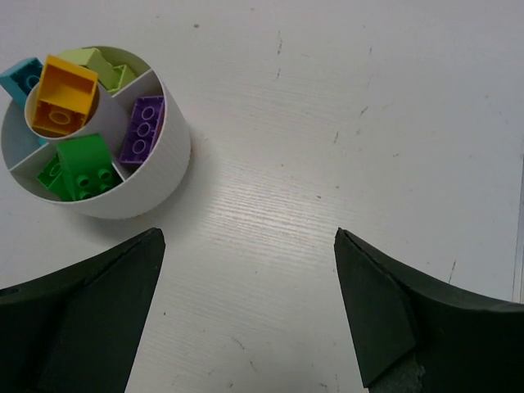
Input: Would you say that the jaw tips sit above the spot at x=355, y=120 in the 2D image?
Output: No.
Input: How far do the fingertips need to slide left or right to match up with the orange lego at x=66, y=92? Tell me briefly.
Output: Estimate: 0.13m left.
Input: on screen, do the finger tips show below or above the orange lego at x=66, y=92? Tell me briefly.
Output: In the image, the finger tips are below the orange lego at x=66, y=92.
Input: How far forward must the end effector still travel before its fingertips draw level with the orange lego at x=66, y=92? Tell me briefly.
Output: 0.12m or so.
